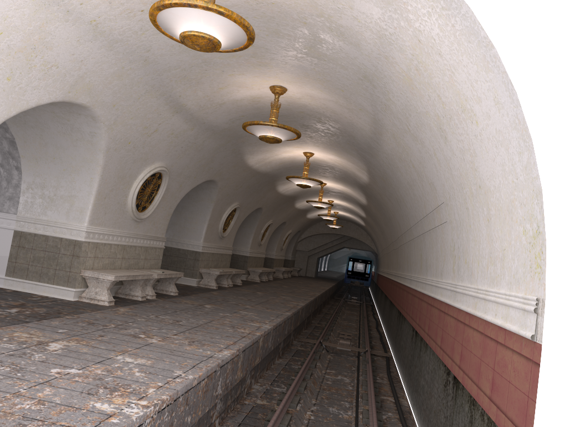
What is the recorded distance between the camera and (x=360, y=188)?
1539cm

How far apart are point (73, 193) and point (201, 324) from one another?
3.07m

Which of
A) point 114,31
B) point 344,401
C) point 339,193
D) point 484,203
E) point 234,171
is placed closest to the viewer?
point 484,203

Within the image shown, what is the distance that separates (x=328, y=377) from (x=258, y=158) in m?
5.87

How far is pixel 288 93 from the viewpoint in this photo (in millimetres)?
8540

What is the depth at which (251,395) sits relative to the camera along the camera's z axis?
25.6 feet

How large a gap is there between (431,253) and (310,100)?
10.9 ft

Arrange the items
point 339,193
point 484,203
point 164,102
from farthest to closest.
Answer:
point 339,193
point 164,102
point 484,203

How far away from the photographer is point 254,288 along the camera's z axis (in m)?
16.1

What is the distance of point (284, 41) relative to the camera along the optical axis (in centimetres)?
643

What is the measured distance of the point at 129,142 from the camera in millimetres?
8233

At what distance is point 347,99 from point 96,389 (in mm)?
5500

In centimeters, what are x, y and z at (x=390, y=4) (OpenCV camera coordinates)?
(89, -176, 416)

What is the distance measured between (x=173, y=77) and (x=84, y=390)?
495cm

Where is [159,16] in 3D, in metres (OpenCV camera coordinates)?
(-1.14, -1.80, 4.51)

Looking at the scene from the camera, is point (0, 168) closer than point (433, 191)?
No

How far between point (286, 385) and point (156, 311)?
2639mm

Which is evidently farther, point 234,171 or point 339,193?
point 339,193

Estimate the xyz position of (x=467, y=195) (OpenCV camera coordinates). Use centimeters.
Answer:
(181, -17, 487)

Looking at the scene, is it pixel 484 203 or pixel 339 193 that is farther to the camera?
pixel 339 193

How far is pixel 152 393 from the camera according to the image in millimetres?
3950

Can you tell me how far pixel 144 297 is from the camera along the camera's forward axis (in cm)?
931

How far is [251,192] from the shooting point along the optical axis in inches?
625
